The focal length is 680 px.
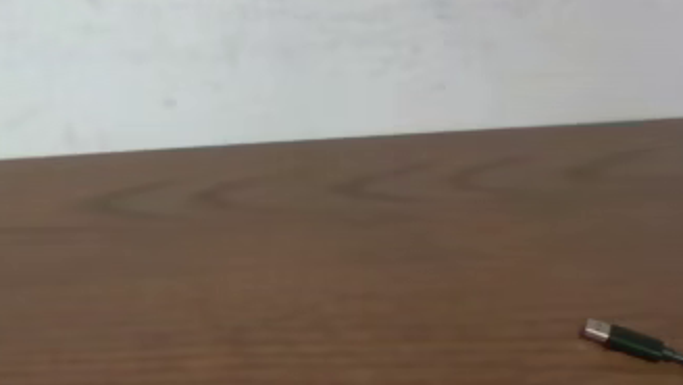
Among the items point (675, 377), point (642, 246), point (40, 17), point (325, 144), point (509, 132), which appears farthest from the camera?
point (509, 132)

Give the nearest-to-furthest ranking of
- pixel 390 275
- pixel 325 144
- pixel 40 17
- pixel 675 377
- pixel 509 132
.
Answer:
pixel 675 377, pixel 390 275, pixel 40 17, pixel 325 144, pixel 509 132

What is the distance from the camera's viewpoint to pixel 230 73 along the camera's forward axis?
0.589 meters

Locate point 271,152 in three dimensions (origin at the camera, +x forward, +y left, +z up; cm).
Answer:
(60.5, 6.4, 3.4)

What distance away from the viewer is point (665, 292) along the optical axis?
44.4 cm

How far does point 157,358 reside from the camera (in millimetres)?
354

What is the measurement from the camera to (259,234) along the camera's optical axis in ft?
1.577

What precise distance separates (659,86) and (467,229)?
319 millimetres

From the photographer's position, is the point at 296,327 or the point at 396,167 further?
the point at 396,167

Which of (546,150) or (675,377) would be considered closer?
(675,377)

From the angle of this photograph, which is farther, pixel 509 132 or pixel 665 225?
pixel 509 132

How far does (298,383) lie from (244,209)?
7.65 inches

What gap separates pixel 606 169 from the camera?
610 mm

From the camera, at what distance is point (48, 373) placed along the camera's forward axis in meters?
0.337

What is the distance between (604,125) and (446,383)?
0.430m

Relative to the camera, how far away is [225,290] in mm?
415

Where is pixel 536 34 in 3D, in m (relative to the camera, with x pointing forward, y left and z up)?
(0.648, -0.170, 0.139)

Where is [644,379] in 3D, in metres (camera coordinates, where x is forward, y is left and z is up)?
(0.369, -0.157, -0.099)

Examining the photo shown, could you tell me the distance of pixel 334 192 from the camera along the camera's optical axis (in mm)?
544

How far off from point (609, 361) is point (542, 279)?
7.9 cm

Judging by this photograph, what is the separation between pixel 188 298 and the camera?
0.405 m

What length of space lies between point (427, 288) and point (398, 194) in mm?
129

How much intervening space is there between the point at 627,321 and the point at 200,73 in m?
0.377
